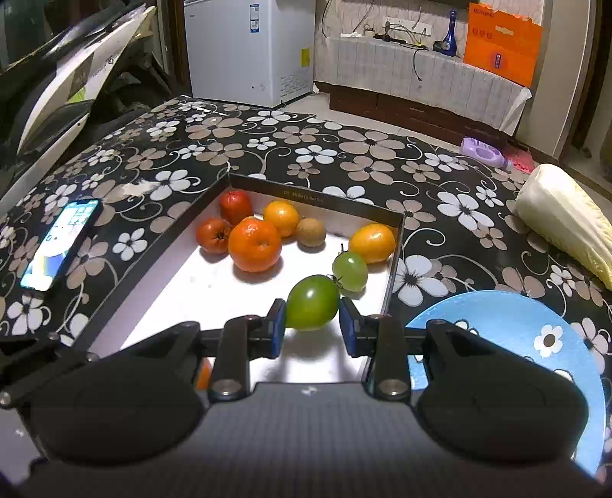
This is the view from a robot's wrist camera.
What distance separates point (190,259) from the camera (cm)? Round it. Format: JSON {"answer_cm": 24}
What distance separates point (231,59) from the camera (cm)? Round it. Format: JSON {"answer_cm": 158}
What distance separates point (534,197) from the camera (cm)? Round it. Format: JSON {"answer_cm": 25}
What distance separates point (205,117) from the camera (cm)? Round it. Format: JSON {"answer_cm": 50}
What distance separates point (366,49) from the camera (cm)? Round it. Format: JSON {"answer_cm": 137}
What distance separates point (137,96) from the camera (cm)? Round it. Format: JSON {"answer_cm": 104}
